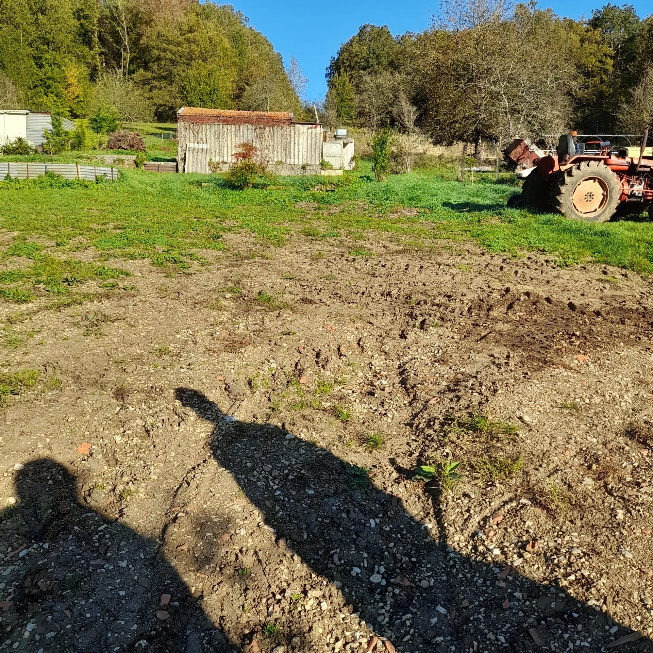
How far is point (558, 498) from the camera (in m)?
3.221
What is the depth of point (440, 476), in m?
3.471
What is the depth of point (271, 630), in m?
2.463
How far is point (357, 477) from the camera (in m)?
3.525
